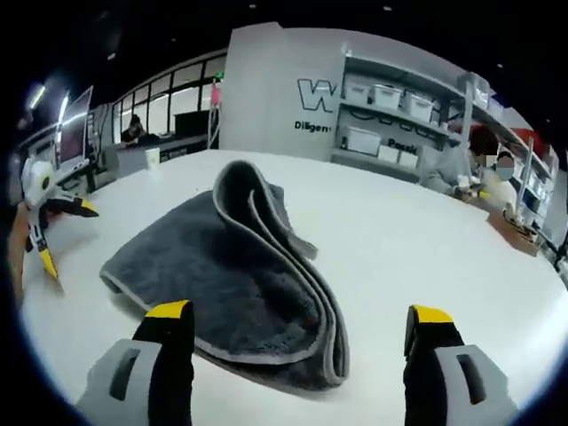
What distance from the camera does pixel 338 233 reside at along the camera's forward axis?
321mm

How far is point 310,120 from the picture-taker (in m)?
2.287

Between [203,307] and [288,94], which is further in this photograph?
[288,94]

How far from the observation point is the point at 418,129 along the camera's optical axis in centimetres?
192.1

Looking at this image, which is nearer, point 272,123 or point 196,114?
point 272,123

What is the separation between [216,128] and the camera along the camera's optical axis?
230.3cm

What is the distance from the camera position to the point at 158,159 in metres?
0.623

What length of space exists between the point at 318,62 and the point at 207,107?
2.311 m

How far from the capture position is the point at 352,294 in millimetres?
205

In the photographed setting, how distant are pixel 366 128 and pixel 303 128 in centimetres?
87.1

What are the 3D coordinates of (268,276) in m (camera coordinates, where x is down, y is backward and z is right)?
(0.050, -0.162, -0.023)

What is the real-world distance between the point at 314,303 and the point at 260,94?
276.9 cm

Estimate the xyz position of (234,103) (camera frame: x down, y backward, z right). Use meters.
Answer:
(-1.691, -2.212, -0.856)

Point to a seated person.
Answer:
(461,163)

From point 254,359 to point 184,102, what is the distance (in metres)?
4.525

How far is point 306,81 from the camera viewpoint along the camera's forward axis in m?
2.027

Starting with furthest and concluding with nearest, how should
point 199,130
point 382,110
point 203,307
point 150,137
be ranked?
point 199,130, point 150,137, point 382,110, point 203,307

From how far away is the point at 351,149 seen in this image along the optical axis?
199.8 centimetres
